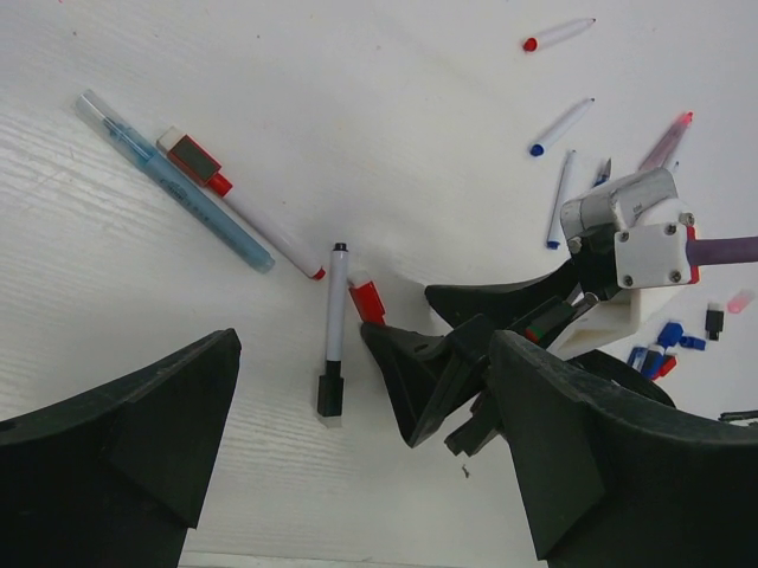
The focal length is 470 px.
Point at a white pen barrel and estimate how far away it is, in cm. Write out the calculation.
Pixel: (338, 271)
Edge pixels: (334, 360), (340, 244)
Size in pixels = √((340 - 334)² + (360 - 244)²) = 116 px
Actual size ≈ 7.0 cm
Depth = focal length × actual size / size in pixels = 470 × 7.0 / 116 = 28.4 cm
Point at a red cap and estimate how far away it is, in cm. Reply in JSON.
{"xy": [219, 184], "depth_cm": 24.0}
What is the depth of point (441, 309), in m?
0.31
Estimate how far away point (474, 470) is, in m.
0.35
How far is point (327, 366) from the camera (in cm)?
27.9
